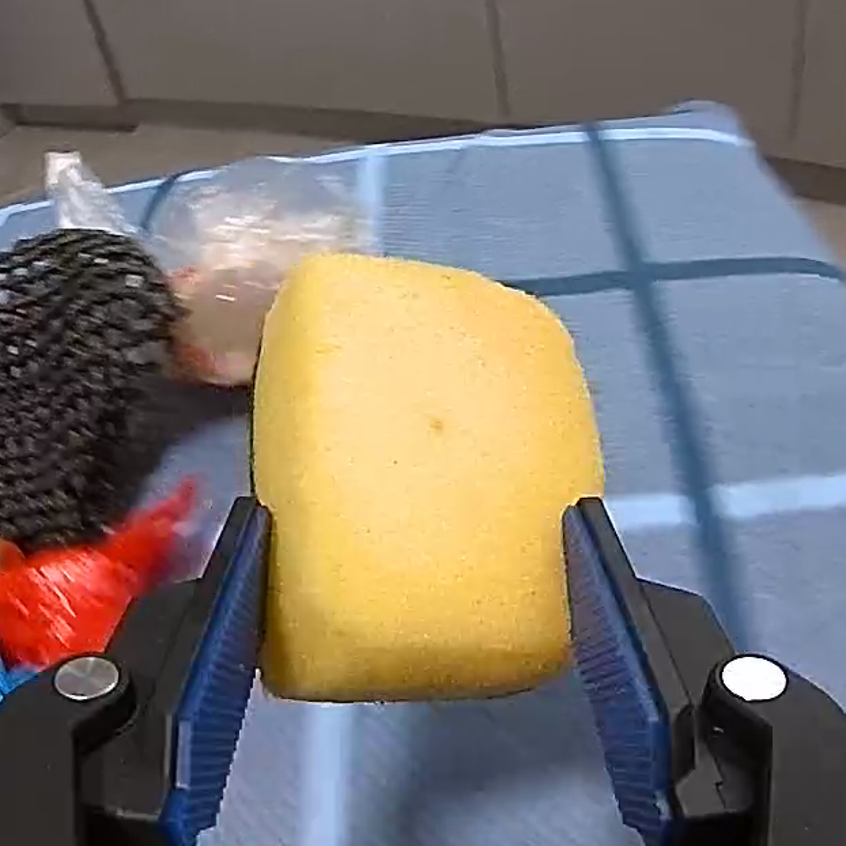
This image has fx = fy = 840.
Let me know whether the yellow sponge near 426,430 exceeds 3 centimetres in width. yes
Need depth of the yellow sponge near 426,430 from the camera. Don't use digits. twelve centimetres
